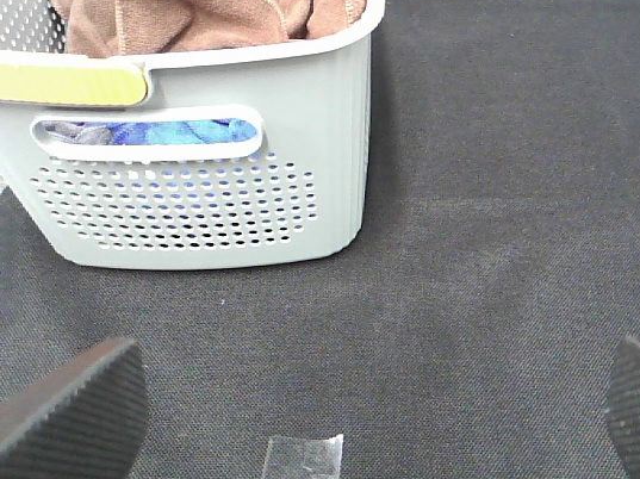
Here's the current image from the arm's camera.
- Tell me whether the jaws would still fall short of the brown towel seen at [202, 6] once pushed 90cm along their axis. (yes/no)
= no
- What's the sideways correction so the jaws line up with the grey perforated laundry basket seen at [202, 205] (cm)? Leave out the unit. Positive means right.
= -10.9
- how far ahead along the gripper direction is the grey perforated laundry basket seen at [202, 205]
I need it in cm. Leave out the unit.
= 25.5
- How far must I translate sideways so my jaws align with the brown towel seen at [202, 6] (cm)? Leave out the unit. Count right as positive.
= -12.9
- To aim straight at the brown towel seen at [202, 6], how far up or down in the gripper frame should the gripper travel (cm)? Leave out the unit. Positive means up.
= 6.8
